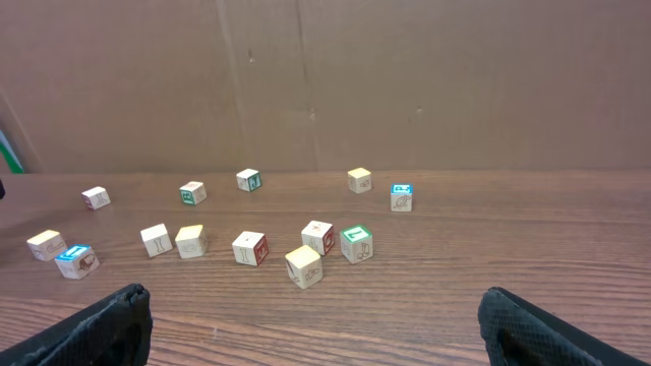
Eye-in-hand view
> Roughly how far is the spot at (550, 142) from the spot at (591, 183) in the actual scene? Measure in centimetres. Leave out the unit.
8.8
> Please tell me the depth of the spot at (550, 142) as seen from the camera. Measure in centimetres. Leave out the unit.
55.0
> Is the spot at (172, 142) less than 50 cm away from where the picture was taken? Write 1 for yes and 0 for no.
0
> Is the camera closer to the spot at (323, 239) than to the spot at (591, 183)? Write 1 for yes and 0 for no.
1
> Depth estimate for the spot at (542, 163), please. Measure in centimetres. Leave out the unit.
56.7
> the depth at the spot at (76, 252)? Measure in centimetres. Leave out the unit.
41.9
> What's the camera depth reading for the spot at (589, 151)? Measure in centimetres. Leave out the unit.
54.3
